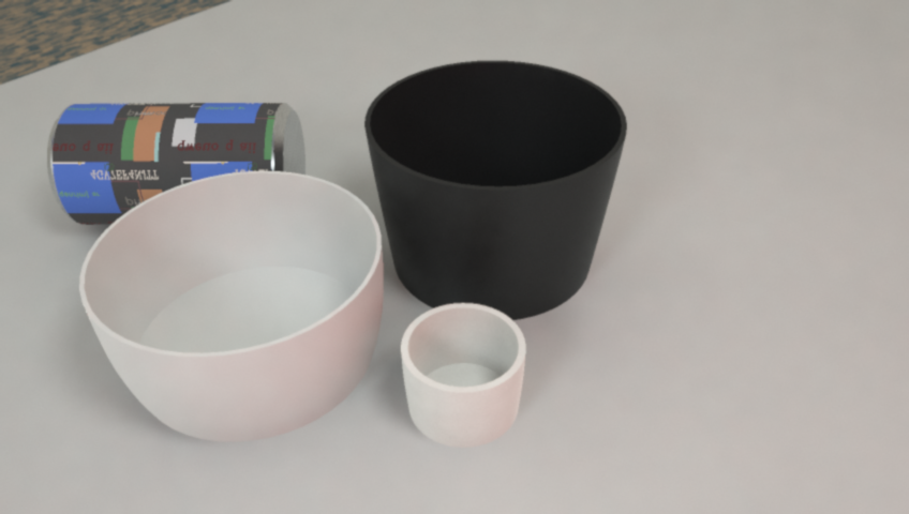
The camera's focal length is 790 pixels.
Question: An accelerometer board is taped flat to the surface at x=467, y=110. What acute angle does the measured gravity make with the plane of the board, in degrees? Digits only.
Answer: 6

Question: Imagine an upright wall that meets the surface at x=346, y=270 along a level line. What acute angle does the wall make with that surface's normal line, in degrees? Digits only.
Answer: 78

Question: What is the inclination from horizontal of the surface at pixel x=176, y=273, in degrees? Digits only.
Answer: 79

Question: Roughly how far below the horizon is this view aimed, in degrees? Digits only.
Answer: 39

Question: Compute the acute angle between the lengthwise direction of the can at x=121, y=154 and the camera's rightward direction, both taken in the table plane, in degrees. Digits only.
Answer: 0

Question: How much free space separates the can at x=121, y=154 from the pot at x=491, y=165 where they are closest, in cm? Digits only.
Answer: 5.0

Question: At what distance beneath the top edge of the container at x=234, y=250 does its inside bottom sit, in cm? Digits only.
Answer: 5.4

